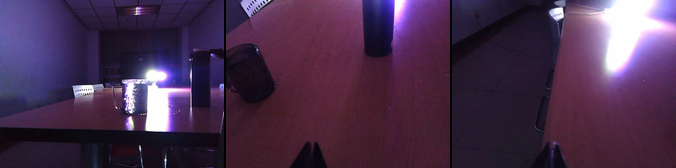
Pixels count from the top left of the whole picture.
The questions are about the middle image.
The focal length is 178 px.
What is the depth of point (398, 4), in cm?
62.5
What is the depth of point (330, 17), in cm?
66.4
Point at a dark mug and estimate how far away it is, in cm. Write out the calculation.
Location: (246, 73)
Edges: (227, 50), (267, 97)
Size in the image = √((267 − 227)² + (97 − 50)²) = 62 px
Real size ≈ 12.5 cm
Distance from the camera = focal length × real size ÷ size in the image = 178 × 12.5 ÷ 62 = 35.9 cm
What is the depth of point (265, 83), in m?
0.375
